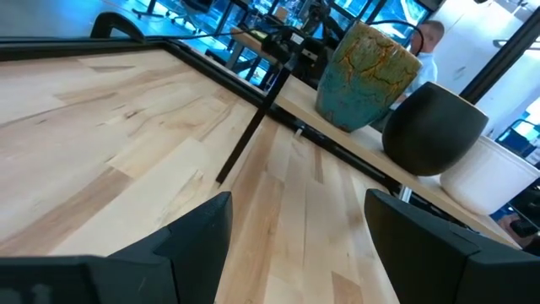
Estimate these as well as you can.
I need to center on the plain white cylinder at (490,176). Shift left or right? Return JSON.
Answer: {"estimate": "right"}
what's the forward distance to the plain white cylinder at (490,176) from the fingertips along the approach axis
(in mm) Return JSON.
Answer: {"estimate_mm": 239}
